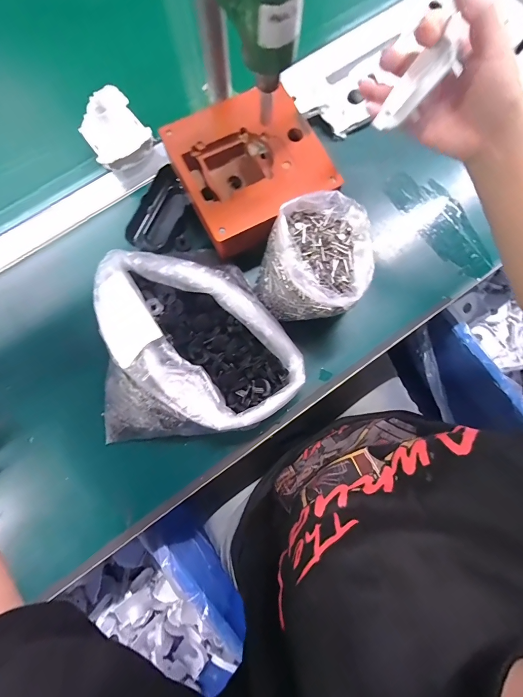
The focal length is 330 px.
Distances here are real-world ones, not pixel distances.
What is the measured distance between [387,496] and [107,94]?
1.739 ft

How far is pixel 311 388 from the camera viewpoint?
15.01 inches

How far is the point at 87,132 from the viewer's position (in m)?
0.401

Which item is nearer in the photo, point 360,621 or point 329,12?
point 360,621

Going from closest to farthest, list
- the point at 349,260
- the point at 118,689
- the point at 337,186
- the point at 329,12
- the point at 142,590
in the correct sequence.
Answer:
the point at 118,689
the point at 349,260
the point at 337,186
the point at 142,590
the point at 329,12

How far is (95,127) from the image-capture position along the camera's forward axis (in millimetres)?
394

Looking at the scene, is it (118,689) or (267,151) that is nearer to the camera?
(118,689)

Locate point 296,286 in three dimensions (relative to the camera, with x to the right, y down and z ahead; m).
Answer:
(0.032, -0.057, 0.306)

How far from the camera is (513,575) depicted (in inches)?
6.87

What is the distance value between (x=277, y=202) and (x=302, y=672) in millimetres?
367

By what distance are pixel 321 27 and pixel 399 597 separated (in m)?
2.398

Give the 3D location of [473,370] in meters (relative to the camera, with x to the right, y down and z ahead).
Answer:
(0.380, 0.039, 0.590)

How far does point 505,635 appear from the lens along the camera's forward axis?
16.1cm

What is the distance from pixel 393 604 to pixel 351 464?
0.114m

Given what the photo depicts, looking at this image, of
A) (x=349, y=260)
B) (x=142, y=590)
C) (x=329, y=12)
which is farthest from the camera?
(x=329, y=12)

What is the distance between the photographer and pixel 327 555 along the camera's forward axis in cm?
21.3

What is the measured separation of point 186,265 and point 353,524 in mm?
268

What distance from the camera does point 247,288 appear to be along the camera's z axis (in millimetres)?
363

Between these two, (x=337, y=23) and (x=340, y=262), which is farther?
(x=337, y=23)

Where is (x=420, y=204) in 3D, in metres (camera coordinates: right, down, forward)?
(0.206, -0.186, 0.424)

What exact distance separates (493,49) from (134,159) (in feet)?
1.209

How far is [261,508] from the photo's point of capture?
16.00 inches

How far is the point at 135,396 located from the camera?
34.0 centimetres
